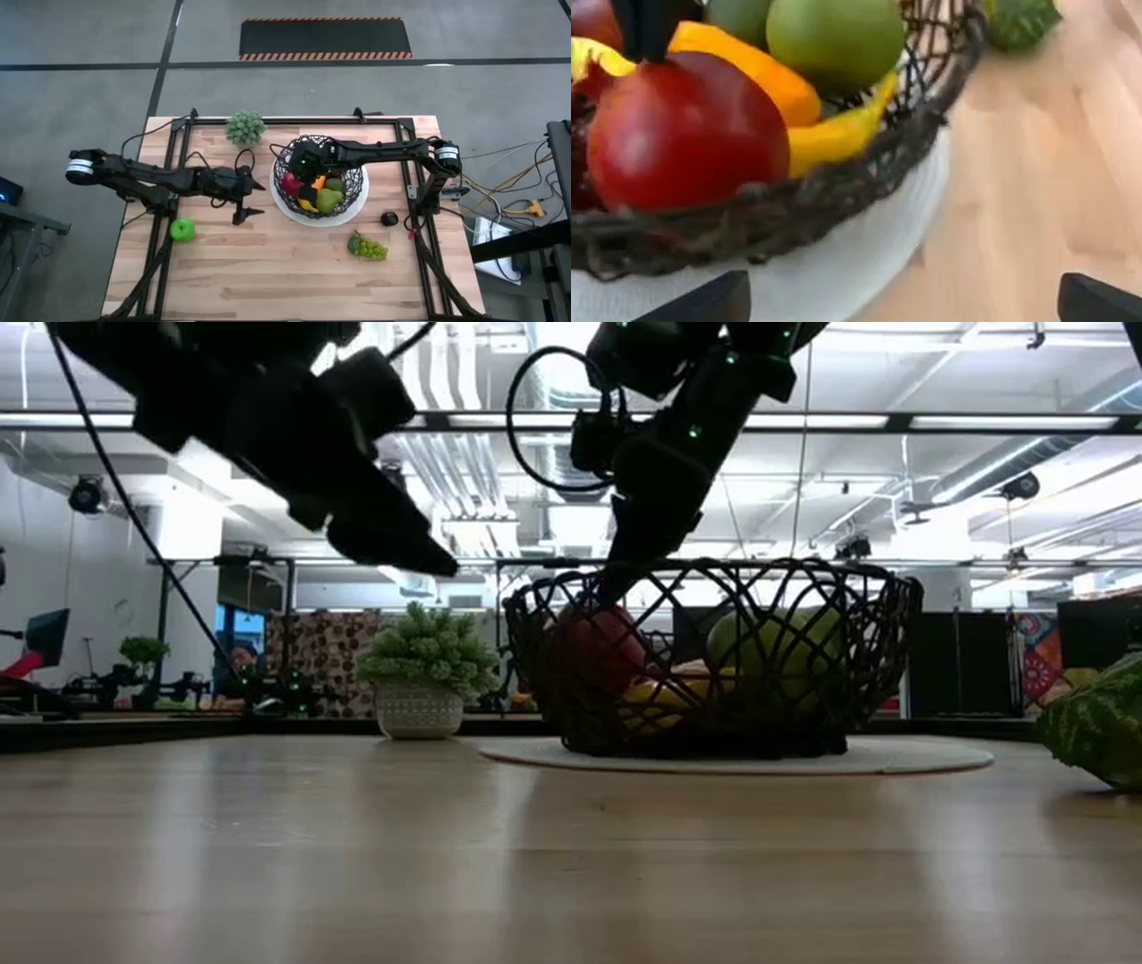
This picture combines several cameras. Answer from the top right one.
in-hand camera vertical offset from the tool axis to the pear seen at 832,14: up by 70 mm
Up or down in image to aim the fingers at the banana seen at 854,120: up
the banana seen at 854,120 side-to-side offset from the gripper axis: left by 17 mm
